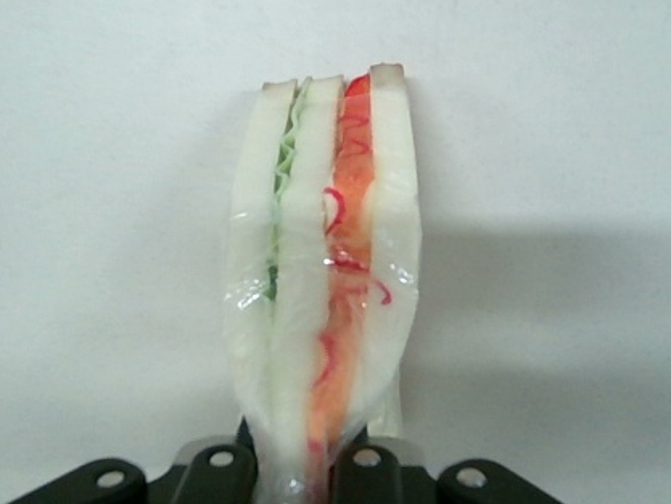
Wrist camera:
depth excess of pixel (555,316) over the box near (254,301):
no box visible
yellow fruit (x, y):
yellow fruit not visible
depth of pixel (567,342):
22.6 cm
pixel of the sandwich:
(322,282)
